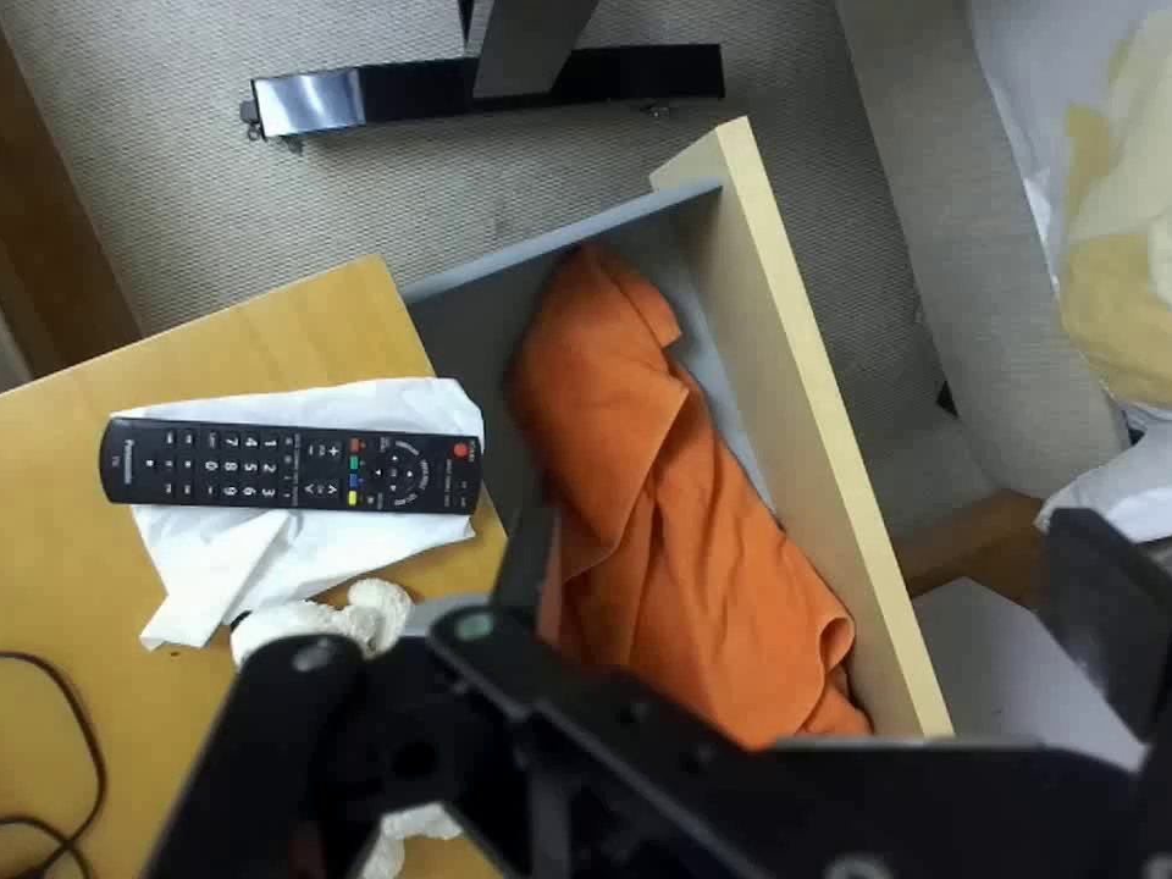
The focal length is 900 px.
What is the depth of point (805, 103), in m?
1.34
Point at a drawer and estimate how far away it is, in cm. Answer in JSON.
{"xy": [698, 233], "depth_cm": 76.4}
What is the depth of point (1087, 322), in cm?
101.3
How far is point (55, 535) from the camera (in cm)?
52.5
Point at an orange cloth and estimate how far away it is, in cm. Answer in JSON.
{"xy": [694, 602], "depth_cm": 80.1}
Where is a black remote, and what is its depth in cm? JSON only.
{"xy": [172, 462], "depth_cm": 51.2}
